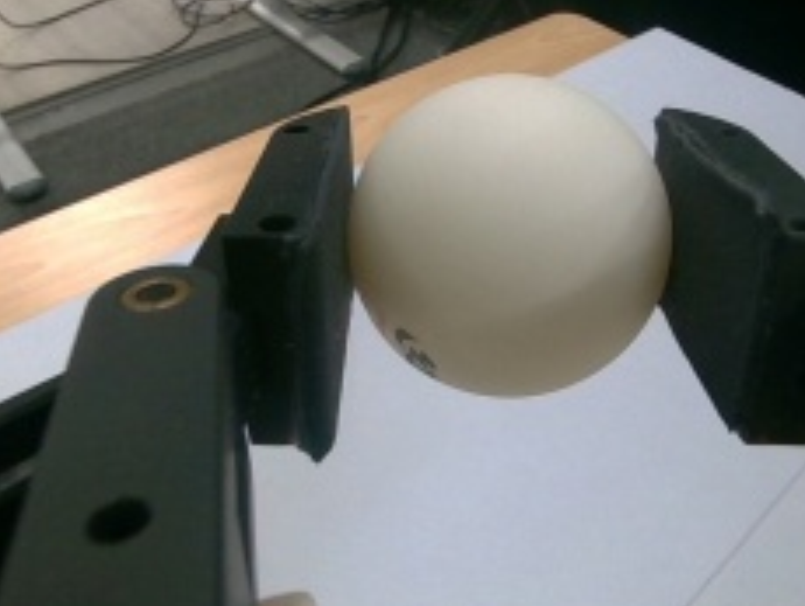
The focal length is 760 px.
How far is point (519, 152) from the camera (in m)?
0.10
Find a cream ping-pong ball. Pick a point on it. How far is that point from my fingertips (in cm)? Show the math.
Where the fingertips would meet: pixel (487, 205), depth ≈ 10.8 cm
Cream ping-pong ball: pixel (509, 239), depth ≈ 9.7 cm
Ahead = object depth - fingertip depth = 9.7 - 10.8 = -1.1 cm
Right of the fingertips ≈ 0.2 cm
Down from the fingertips ≈ 0.5 cm
Straight-line distance = √(ahead² + right² + down²) = √((-1.1)² + 0.2² + 0.5²) = 1.2 cm
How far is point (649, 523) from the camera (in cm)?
31.5
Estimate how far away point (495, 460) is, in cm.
33.2
